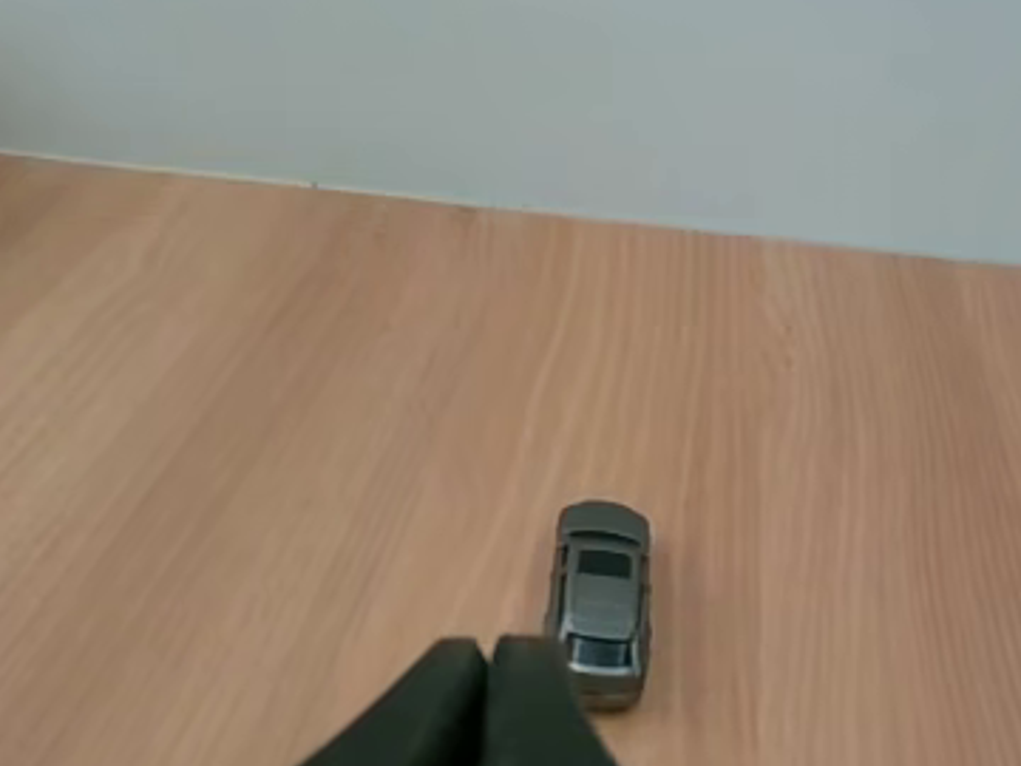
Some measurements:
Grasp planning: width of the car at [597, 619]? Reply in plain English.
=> The breadth of the car at [597, 619] is about 25 mm.
